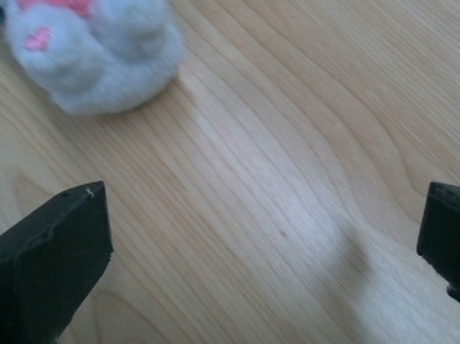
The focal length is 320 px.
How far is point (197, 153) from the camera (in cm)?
13.2
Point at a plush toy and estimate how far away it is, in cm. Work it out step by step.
Pixel: (96, 48)
Edges: (16, 57), (181, 57)
Apparent size = 181 - 16 = 165 px
True size: about 5.3 cm
Depth = focal length * true size / apparent size = 320 * 5.3 / 165 = 10.3 cm
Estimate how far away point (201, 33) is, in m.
0.152
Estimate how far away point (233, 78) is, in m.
0.144
